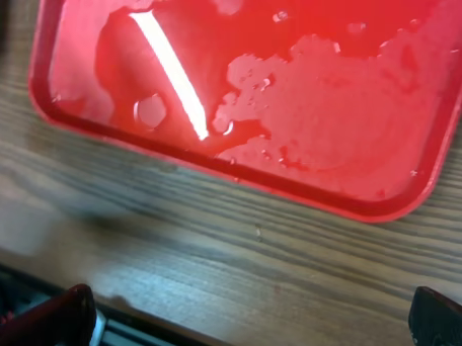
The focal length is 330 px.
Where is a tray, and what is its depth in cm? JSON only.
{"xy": [294, 95], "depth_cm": 28.6}
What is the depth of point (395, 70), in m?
0.263
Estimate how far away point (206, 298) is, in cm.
32.0
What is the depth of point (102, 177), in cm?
34.7
